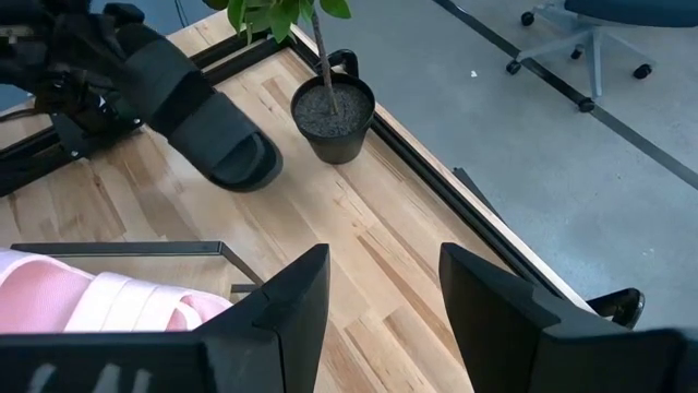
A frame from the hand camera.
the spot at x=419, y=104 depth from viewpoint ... 178.5 centimetres
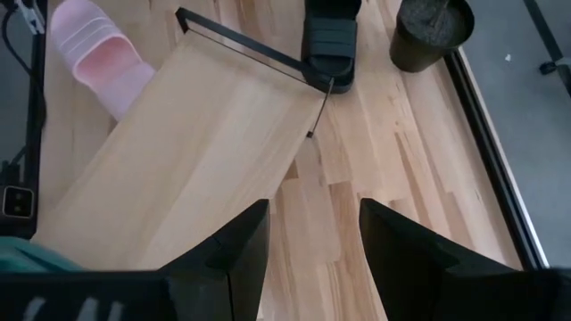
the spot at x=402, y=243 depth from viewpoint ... 7.4 centimetres
